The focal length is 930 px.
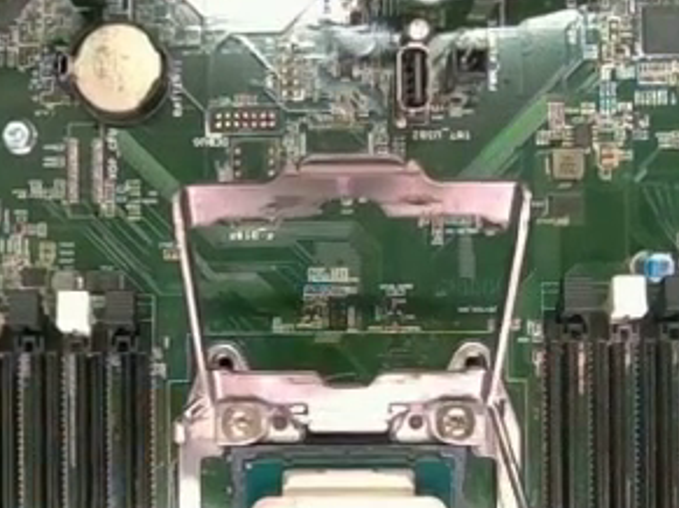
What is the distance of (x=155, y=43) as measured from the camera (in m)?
0.207

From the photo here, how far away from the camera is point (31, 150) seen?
21.0cm

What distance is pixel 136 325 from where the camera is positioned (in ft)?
0.642

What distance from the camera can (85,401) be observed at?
8.04 inches

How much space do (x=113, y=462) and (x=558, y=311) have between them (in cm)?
10.6

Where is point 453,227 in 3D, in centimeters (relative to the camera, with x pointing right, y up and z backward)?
(2.5, 0.6, -20.9)

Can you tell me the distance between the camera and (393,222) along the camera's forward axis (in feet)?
0.684

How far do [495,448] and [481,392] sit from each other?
1.3 cm

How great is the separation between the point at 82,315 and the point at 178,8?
0.074m

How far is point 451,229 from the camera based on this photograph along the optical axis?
20.9cm

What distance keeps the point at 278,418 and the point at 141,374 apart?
0.108 feet

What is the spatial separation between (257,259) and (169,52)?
0.170 feet

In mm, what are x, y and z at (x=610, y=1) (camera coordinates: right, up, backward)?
(61, 57, -213)

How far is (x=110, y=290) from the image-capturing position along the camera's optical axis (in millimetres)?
196

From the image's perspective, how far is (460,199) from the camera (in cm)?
16.1

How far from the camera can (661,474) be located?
0.204 metres

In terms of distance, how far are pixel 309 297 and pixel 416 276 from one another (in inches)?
0.97

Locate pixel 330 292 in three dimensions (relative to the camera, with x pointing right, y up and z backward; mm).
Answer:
(-2, -9, -209)
